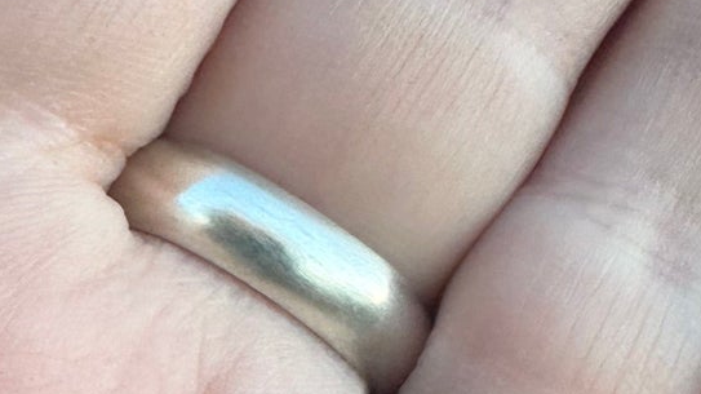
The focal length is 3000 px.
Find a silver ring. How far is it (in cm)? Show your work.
Location: (279, 253)
Edge pixels: (134, 156), (420, 349)
Apparent size = sqrt((420 - 134)^2 + (349 - 156)^2) = 345 px
Actual size ≈ 2.3 cm
Depth = focal length * actual size / apparent size = 3000 * 2.3 / 345 = 20.0 cm
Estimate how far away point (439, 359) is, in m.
0.20
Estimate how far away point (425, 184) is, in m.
0.20
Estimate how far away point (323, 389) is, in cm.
20.0
